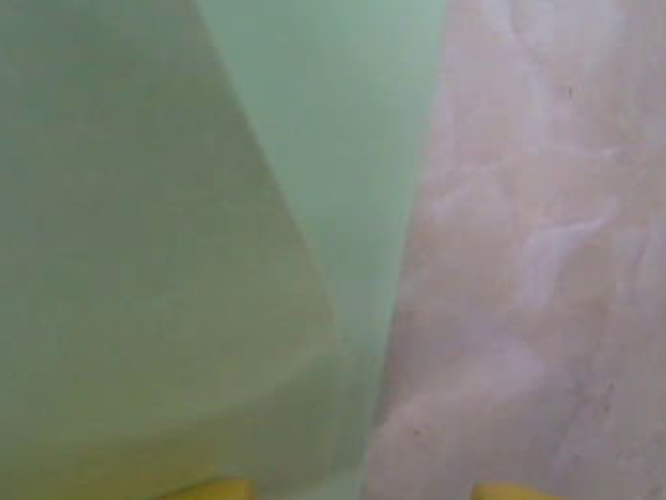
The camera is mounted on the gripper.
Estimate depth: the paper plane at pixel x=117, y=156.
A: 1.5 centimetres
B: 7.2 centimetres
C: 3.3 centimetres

B

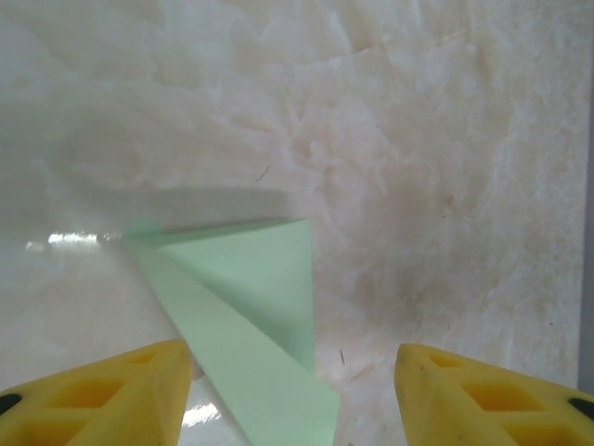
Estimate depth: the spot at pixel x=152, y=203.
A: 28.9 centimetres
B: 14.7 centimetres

B

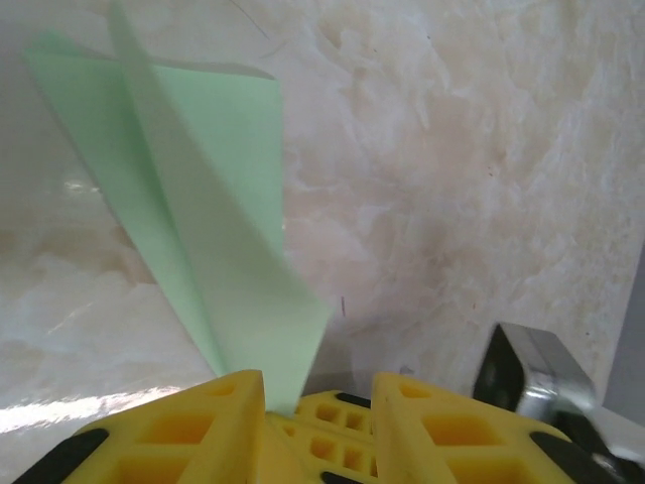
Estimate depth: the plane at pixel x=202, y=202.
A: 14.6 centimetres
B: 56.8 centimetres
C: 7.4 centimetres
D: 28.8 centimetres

A

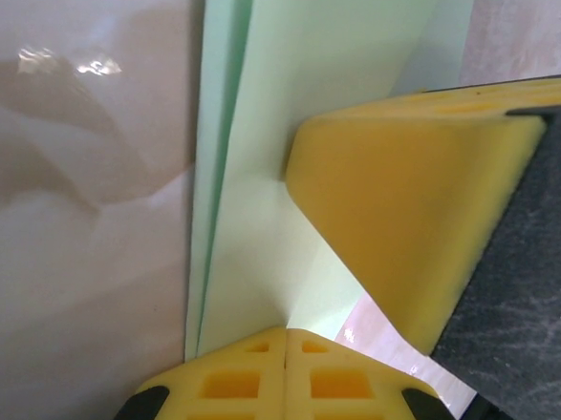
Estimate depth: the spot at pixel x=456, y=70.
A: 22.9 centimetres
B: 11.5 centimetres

B

